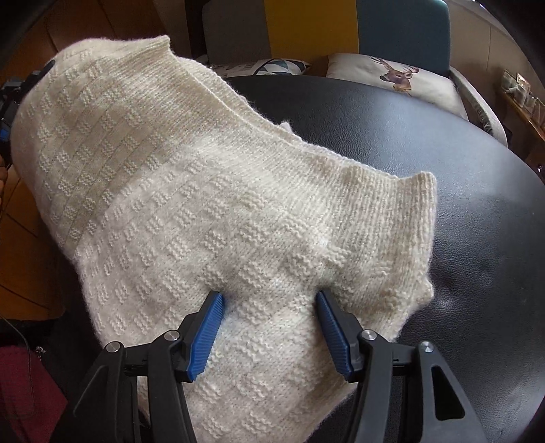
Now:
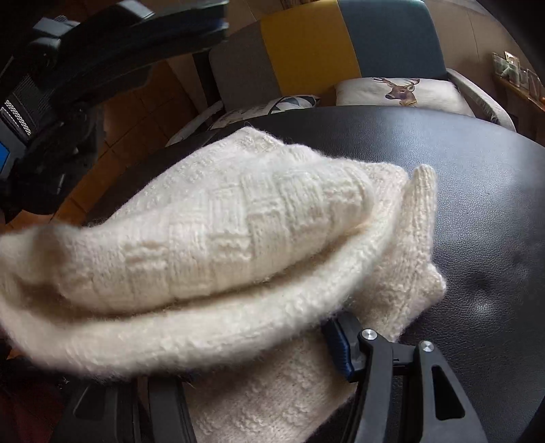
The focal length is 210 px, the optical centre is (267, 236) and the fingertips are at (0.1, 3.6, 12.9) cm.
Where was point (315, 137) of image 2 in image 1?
[299, 105]
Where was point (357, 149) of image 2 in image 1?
[341, 124]
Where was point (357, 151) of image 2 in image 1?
[341, 126]
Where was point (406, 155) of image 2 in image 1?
[391, 141]
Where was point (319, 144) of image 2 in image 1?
[301, 113]
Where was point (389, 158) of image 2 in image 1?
[373, 140]
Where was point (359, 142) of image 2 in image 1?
[345, 118]
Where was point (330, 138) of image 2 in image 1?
[315, 109]
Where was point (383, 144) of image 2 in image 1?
[369, 124]
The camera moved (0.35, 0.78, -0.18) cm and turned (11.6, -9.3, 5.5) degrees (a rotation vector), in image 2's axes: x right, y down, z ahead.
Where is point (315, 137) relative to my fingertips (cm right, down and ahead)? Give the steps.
Match in image 1: (299, 105)
Lens distortion: too large to triangulate
Depth by eye ≈ 27.0 cm
Right of the camera ≈ 6.9 cm
Down from the camera ≈ -14.1 cm
Offset = (right, down, depth) - fingertips = (6.9, -14.1, 27.0) - (0.1, 3.6, 12.9) = (6.8, -17.7, 14.1) cm
Between the fingers? no
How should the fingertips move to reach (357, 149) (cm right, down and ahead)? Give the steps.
Match in image 1: (341, 124)
Lens distortion: too large to triangulate
Depth by eye ≈ 21.7 cm
Right of the camera ≈ 10.7 cm
Down from the camera ≈ -10.2 cm
Offset = (right, down, depth) - fingertips = (10.7, -10.2, 21.7) - (0.1, 3.6, 12.9) = (10.6, -13.8, 8.8) cm
Between the fingers? no
